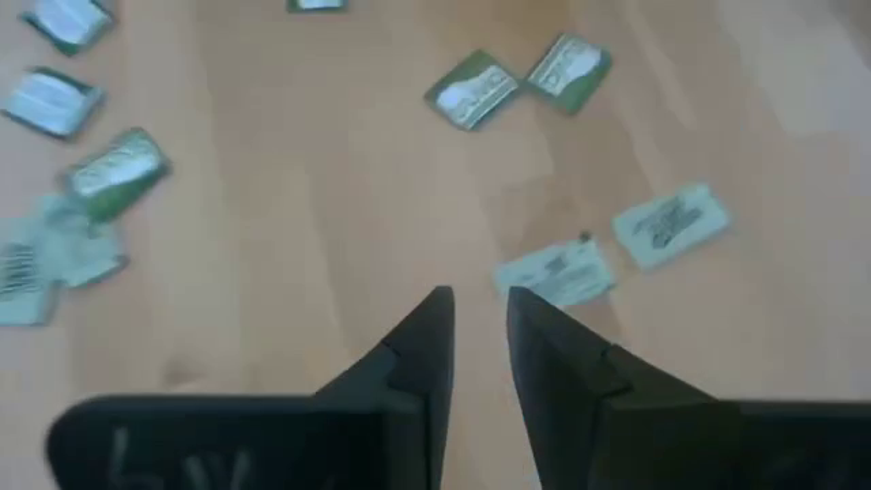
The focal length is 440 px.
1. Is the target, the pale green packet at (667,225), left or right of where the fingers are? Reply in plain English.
In the photo, the pale green packet at (667,225) is found to the right of the gripper.
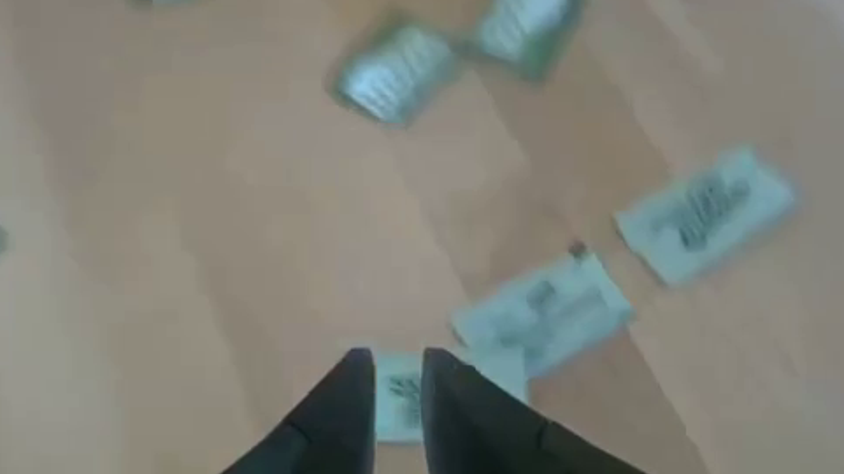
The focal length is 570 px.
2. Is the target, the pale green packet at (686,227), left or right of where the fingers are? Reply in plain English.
In the photo, the pale green packet at (686,227) is found to the right of the gripper.
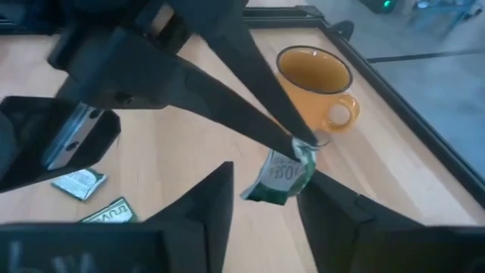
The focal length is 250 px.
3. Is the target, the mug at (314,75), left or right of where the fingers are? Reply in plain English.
In the photo, the mug at (314,75) is found to the right of the gripper.
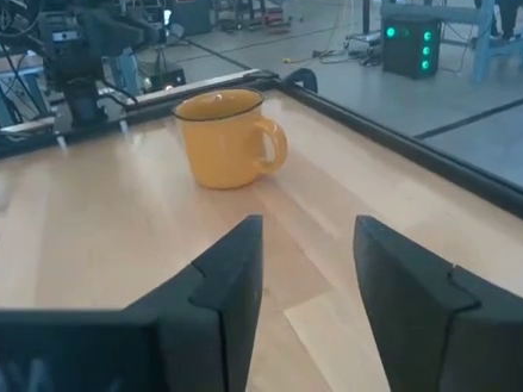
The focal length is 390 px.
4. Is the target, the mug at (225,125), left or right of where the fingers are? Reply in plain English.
In the photo, the mug at (225,125) is found to the left of the gripper.
